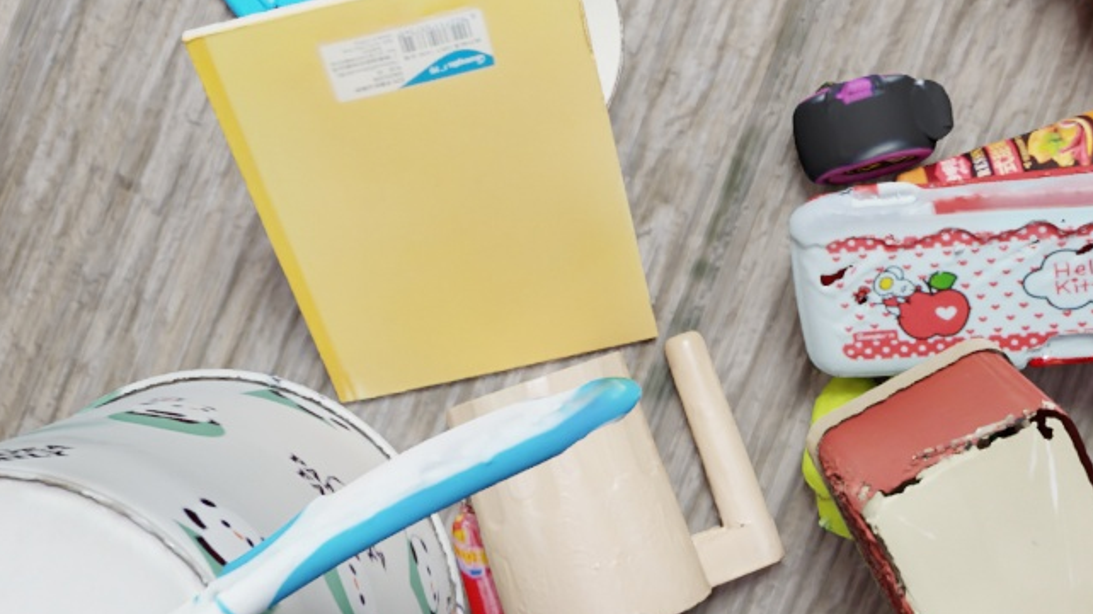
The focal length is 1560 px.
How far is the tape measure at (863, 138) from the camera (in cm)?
64.9
